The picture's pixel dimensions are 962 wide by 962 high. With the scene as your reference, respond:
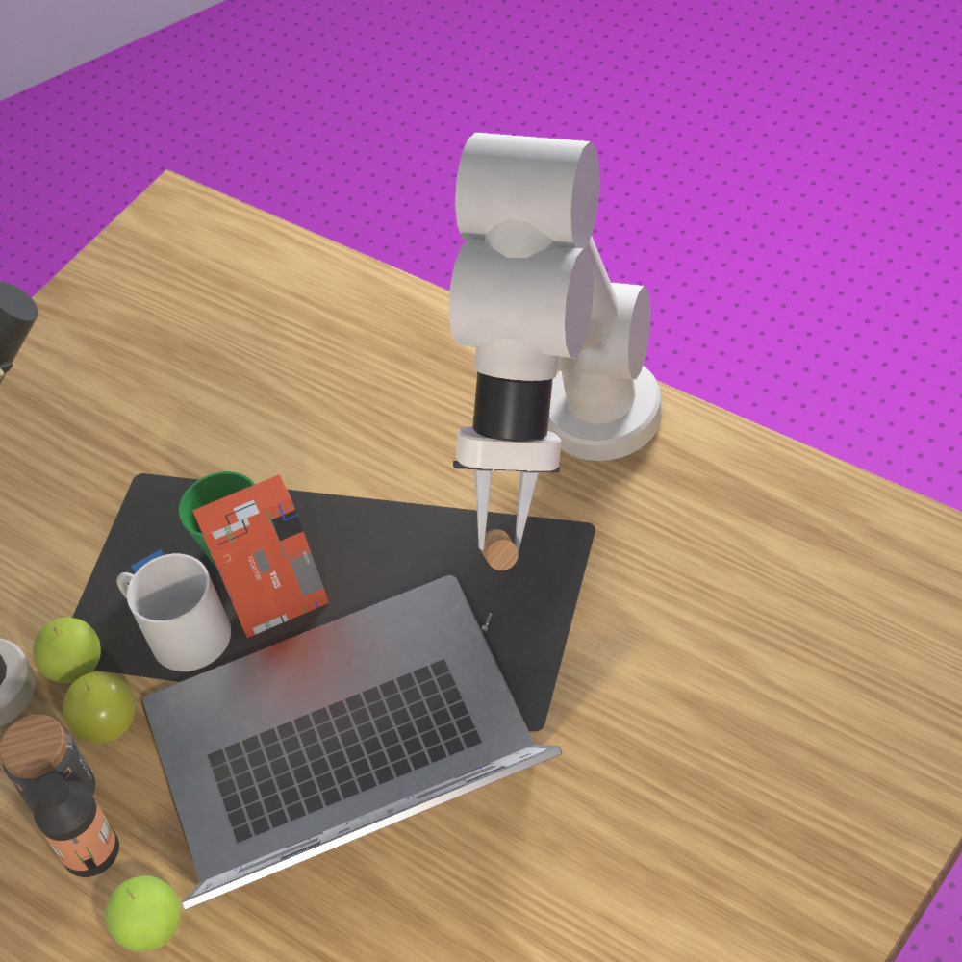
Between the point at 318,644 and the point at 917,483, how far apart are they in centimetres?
146.8

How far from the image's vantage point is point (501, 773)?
1.752m

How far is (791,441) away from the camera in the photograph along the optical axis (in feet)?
7.159

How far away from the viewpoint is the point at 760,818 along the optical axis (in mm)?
1903

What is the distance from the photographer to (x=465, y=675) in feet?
6.692

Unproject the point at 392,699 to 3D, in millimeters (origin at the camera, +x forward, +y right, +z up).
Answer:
(2033, -92, -226)

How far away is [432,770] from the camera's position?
6.482ft

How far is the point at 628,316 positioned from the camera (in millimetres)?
2066

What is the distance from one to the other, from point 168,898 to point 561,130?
92.33 inches

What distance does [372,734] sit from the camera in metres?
2.011

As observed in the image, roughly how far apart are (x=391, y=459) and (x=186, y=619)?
1.103ft

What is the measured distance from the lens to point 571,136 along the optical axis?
3.892 meters

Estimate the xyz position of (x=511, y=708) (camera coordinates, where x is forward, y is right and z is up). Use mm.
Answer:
(2007, 31, -232)

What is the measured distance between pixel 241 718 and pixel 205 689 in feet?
0.190

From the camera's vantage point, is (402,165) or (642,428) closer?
(642,428)

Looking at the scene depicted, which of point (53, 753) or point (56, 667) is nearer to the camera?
point (53, 753)

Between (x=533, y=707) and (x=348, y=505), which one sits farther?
(x=348, y=505)
